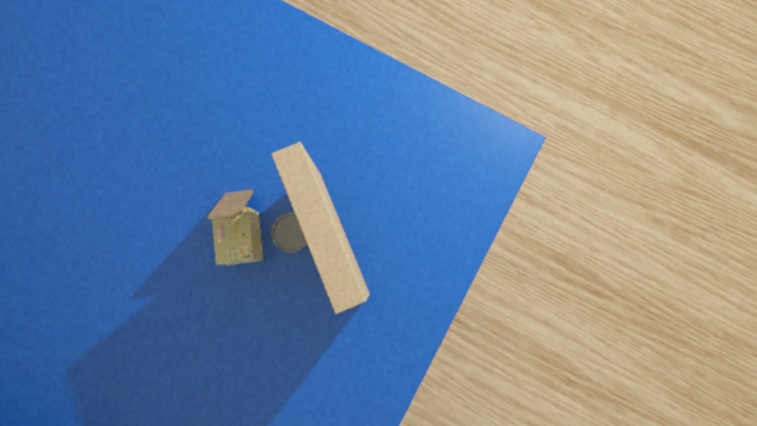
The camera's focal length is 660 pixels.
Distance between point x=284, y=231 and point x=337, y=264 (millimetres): 278
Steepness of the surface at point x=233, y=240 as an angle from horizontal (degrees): 0
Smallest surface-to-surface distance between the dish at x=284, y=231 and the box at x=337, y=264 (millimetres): 8
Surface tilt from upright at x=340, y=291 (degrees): 90
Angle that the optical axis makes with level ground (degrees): 85
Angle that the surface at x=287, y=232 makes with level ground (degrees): 0
